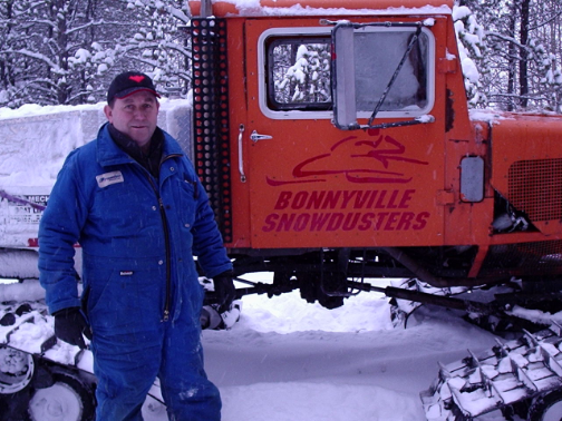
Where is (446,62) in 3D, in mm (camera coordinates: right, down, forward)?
(1007, -898, 3462)

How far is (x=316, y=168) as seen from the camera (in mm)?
3529

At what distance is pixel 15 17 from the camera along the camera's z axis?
1318cm

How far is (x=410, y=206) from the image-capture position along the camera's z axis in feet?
11.7

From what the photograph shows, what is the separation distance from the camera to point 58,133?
3.84 meters

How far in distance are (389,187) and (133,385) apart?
1867mm

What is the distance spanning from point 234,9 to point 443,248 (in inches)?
85.0

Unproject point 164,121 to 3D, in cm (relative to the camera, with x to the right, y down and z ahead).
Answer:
(-75, -57, 372)

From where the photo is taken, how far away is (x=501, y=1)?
1433cm

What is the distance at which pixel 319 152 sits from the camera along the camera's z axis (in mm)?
3517

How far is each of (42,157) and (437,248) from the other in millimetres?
2797

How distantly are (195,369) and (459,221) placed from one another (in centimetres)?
186

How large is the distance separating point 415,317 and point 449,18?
3047 mm

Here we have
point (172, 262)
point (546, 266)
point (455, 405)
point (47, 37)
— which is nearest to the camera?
point (172, 262)

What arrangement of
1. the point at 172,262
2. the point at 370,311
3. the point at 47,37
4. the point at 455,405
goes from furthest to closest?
the point at 47,37
the point at 370,311
the point at 455,405
the point at 172,262

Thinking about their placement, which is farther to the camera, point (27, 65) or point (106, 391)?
point (27, 65)

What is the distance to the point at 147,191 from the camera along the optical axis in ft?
8.90

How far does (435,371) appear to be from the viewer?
4.35 m

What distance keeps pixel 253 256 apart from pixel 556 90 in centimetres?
925

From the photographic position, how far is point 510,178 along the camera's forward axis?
11.9 ft

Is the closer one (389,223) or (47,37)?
(389,223)

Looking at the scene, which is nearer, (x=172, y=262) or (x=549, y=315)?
(x=172, y=262)

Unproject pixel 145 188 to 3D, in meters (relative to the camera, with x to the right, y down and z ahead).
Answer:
(-0.64, -0.10, 2.71)
